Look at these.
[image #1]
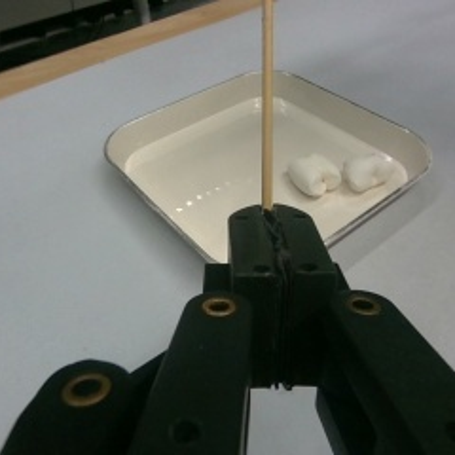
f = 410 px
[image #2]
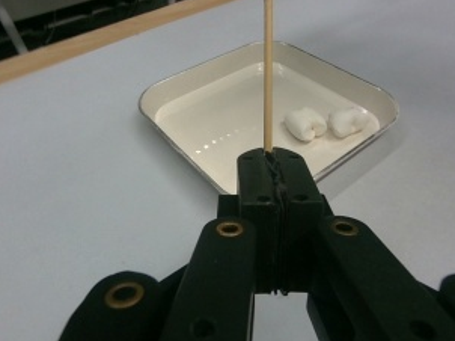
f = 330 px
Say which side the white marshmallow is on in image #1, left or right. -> Right.
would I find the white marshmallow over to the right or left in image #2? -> Right.
